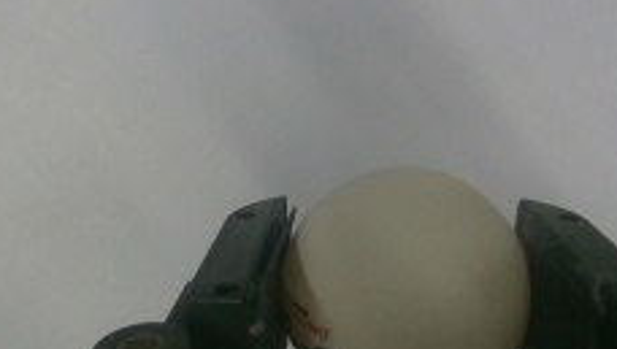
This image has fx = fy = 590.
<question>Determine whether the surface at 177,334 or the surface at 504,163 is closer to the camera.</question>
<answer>the surface at 177,334</answer>
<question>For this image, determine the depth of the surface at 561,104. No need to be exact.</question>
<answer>25 cm</answer>
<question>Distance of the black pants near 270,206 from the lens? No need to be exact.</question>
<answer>black pants not found</answer>
